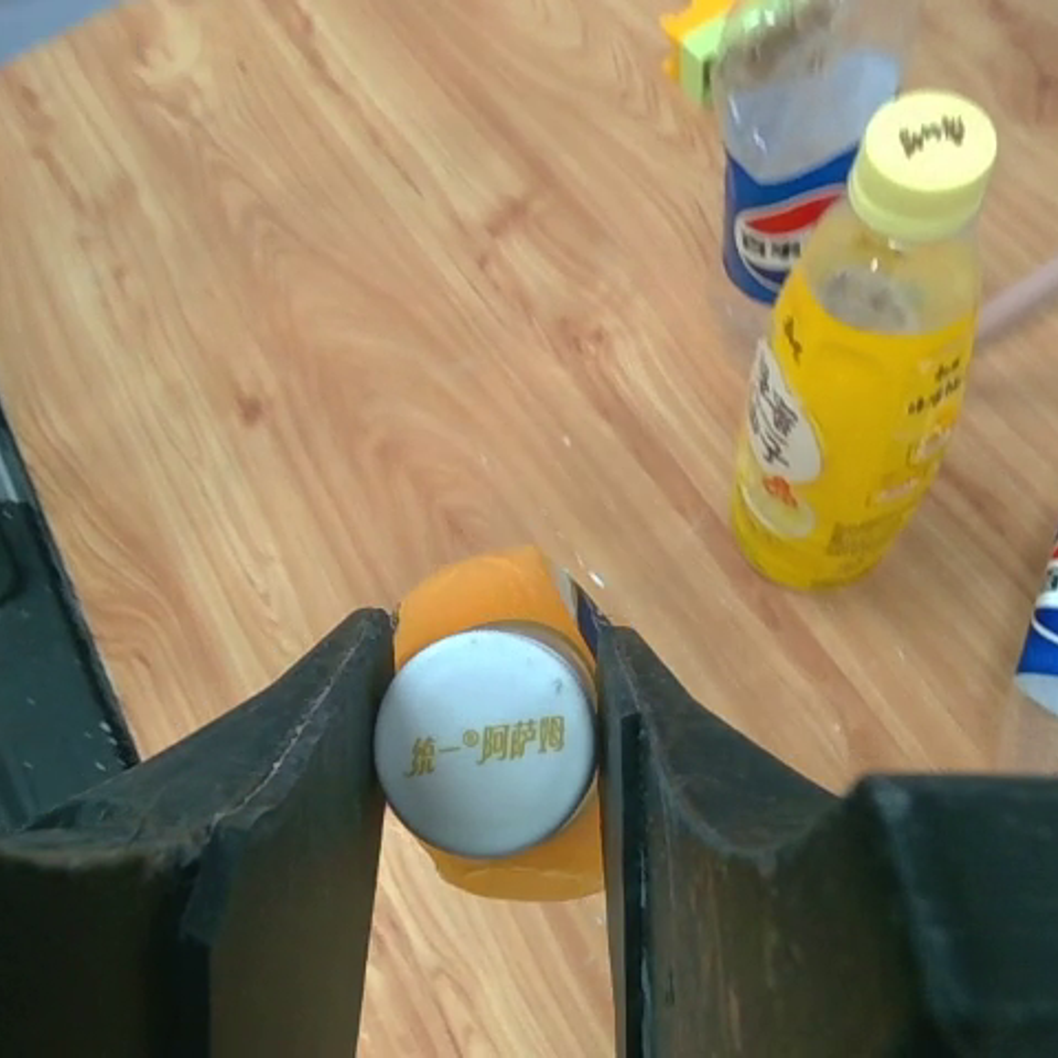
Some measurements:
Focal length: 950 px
Measured in real life, the longer item of the yellow bottle at pixel (862,353) and the yellow cap at pixel (929,148) is the yellow bottle.
Toward the white cap at pixel (486,706), the yellow bottle at pixel (862,353) must move in the image in this vertical direction: down.
Left/right direction to push the yellow bottle at pixel (862,353) to the white cap at pixel (486,706): left.
